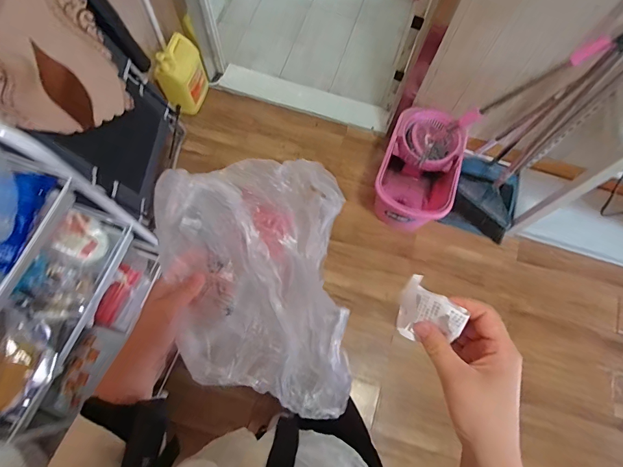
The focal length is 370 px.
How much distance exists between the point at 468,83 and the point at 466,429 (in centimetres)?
123.7

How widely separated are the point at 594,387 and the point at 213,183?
1496 mm

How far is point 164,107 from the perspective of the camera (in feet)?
4.161

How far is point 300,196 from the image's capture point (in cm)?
52.4

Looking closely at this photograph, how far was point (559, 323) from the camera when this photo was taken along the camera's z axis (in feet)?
4.516

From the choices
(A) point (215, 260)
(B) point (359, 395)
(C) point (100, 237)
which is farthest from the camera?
(B) point (359, 395)

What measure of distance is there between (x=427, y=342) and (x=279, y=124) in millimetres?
1457

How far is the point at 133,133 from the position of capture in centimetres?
107.6

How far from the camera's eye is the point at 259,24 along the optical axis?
179.8 centimetres

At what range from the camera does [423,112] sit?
135.4 cm

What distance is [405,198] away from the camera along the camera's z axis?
1485 millimetres

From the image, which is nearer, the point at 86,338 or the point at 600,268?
the point at 86,338

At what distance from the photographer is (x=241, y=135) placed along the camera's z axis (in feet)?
5.160

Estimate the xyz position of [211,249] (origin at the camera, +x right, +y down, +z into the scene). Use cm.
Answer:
(-12.2, 1.9, 44.7)

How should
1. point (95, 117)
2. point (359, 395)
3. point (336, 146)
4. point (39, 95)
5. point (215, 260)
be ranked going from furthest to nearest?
point (336, 146), point (359, 395), point (95, 117), point (39, 95), point (215, 260)

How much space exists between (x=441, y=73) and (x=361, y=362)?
1.033m

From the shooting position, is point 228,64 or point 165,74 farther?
point 228,64

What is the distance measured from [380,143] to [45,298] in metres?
1.335

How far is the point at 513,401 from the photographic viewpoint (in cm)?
28.7

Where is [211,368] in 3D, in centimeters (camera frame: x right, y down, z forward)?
(-11.5, 15.5, 42.3)

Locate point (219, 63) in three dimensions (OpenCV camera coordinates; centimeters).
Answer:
(-42.2, -77.4, 167.8)

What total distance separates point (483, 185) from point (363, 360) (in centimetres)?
78.4

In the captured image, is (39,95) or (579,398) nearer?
(39,95)
